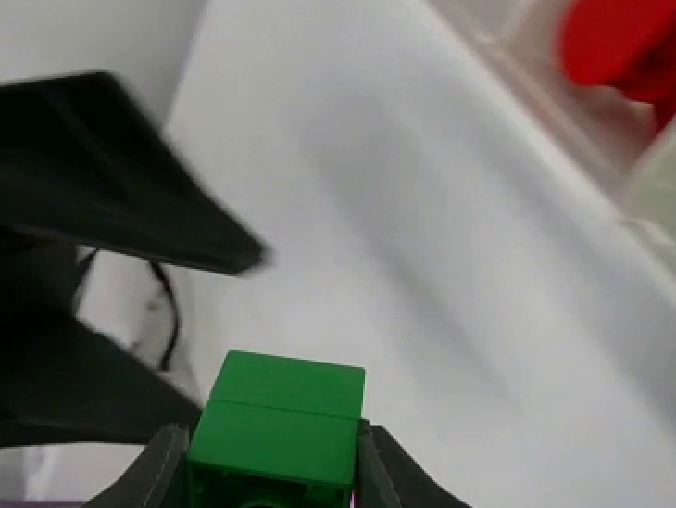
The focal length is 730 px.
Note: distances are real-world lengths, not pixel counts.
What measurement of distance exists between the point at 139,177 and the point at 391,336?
0.259 metres

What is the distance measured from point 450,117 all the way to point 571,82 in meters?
0.129

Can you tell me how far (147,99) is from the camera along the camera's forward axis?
0.886 m

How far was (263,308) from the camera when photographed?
1.895 ft

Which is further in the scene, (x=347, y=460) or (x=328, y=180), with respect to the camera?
(x=328, y=180)

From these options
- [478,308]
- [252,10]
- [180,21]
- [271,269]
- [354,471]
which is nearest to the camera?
[354,471]

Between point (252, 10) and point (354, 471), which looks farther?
point (252, 10)

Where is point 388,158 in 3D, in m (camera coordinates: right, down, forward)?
(0.030, -0.058, 0.468)

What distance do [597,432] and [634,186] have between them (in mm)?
126

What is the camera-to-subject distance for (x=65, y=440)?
0.234 metres

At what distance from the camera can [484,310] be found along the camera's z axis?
1.257 feet

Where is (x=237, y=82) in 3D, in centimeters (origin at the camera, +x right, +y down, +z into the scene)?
(-9.0, -15.1, 66.5)

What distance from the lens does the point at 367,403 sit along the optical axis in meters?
0.453

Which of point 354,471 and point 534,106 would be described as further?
point 534,106

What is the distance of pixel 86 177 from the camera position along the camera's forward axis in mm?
203

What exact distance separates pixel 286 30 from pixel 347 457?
0.515 m

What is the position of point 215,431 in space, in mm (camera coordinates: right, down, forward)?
(-23, 34, 136)

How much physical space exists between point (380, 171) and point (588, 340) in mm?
189

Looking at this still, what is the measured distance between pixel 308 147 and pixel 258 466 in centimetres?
43.8

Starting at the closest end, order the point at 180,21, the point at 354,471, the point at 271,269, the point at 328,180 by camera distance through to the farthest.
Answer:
the point at 354,471, the point at 328,180, the point at 271,269, the point at 180,21

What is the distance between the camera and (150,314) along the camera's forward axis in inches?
29.70

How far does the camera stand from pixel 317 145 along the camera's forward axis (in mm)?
540

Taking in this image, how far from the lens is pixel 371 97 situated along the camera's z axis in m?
0.490
